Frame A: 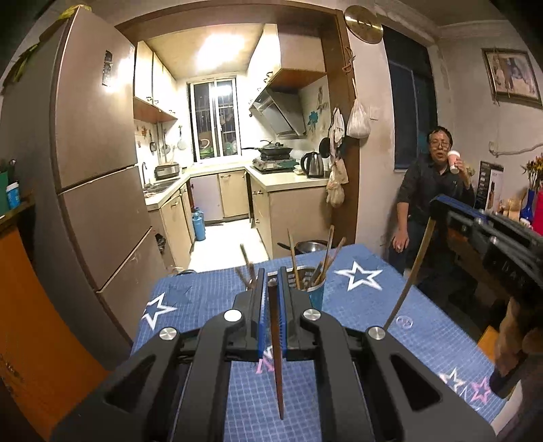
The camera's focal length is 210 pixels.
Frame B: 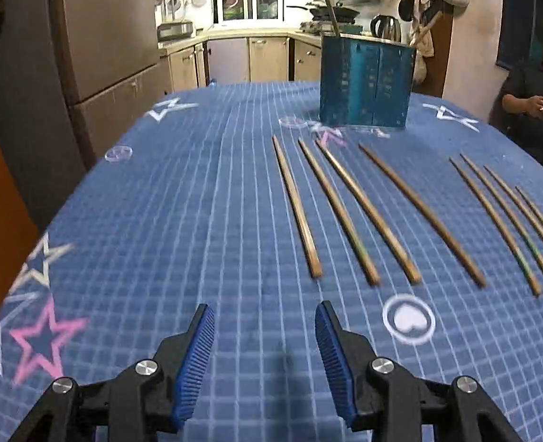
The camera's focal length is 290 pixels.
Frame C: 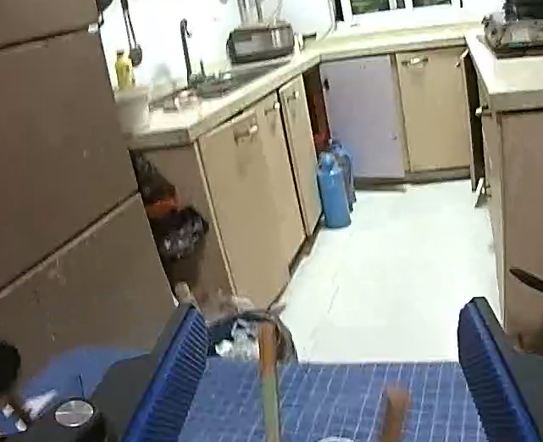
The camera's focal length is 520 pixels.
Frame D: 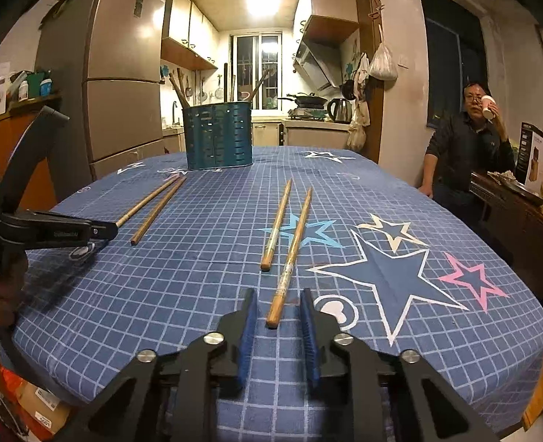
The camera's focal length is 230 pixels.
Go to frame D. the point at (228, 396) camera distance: 0.08 meters
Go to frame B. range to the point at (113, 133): 0.70 meters
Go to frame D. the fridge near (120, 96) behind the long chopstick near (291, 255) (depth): 0.56 meters
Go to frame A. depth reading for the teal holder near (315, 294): 0.37 meters
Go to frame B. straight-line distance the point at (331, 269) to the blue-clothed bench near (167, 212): 0.15 meters
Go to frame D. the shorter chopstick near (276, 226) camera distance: 0.21 meters
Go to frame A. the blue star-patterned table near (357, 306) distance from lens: 0.47 meters
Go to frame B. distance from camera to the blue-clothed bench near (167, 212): 0.25 meters
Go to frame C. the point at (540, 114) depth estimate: 1.09 meters
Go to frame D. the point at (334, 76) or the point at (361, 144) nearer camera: the point at (361, 144)
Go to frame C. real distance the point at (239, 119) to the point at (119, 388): 1.66 meters
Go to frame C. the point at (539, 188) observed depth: 1.17 meters
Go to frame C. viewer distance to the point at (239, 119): 1.71 meters
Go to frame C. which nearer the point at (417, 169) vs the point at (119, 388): the point at (119, 388)
